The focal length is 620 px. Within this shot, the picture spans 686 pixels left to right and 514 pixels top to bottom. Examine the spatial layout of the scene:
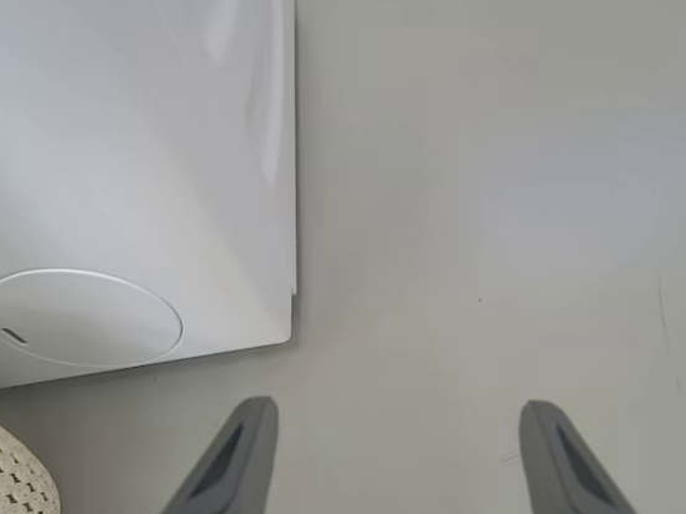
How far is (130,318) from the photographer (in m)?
0.36

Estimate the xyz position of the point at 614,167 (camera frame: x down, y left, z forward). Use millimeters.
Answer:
(-65, -198, 441)

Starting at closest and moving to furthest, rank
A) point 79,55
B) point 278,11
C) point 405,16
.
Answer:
point 79,55
point 278,11
point 405,16

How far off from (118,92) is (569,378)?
0.935 feet

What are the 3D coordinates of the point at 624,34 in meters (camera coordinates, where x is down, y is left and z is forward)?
(-0.188, -0.239, 0.519)

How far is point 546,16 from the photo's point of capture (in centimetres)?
55.3

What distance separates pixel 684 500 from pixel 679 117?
0.946 ft

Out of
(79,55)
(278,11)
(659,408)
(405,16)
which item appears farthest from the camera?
(405,16)

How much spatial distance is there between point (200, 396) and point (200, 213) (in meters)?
0.17

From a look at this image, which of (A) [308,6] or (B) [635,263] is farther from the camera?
(A) [308,6]

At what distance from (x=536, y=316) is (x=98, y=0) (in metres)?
0.30

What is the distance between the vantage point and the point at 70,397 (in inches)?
17.10

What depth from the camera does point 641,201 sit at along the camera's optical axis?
16.49 inches

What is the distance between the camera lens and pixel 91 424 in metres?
0.42

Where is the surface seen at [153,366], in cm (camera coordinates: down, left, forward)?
(7.8, 13.3, 43.5)

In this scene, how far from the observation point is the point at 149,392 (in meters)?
0.42

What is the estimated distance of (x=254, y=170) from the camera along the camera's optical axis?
1.212 ft

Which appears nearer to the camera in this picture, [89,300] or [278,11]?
[89,300]

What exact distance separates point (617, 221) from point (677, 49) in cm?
18.5

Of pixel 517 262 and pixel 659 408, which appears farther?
pixel 517 262

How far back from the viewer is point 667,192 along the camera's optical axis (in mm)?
418

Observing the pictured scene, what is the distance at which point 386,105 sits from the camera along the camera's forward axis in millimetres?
533

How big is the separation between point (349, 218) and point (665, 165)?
232mm
